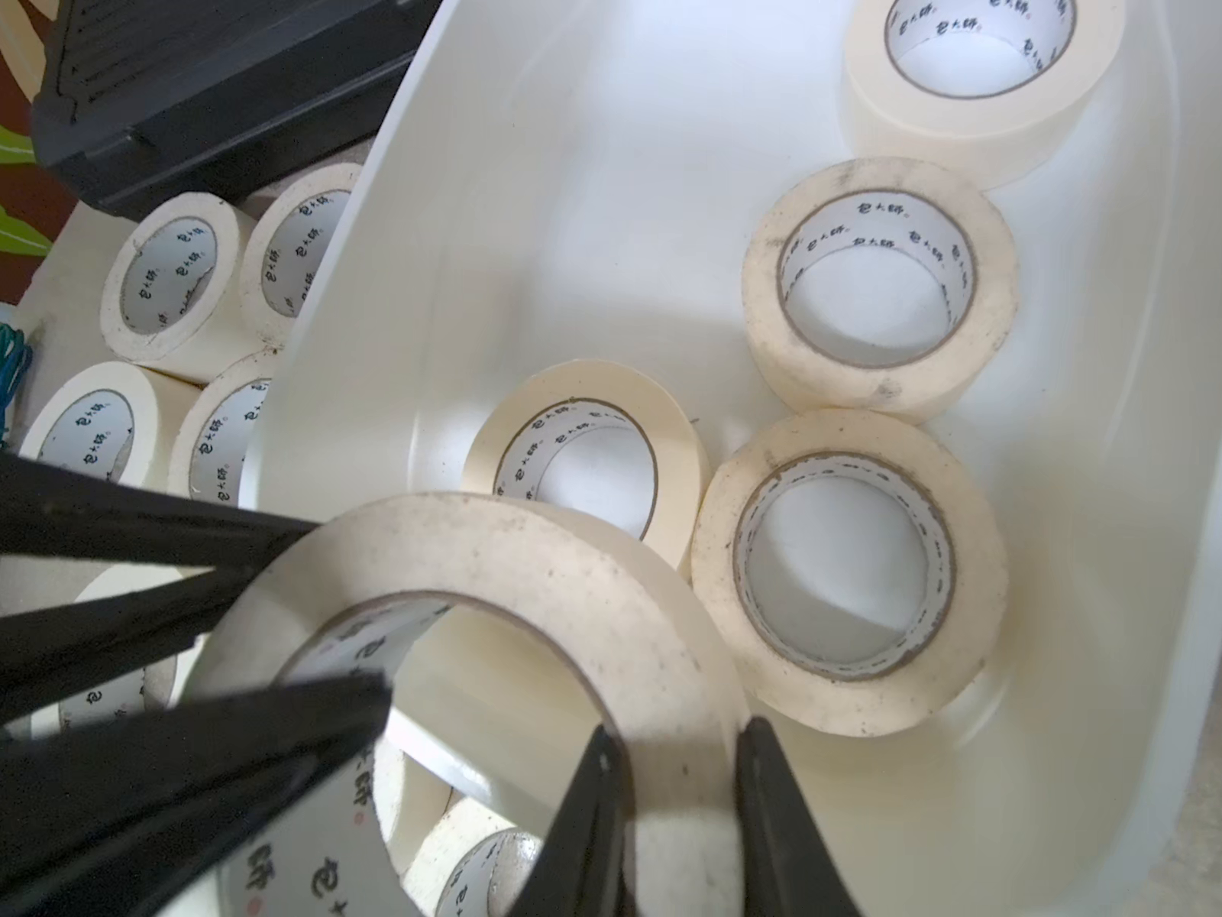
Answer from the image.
Tell me if the cream art tape roll near (x=899, y=205) would slide into a 20 cm opening without touching the sides.
A. Yes
B. No
Answer: A
Where along the depth axis is the cream art tape roll near (x=899, y=205), counting from the camera?
A. 10.8 cm
B. 5.0 cm
C. 23.3 cm
Answer: C
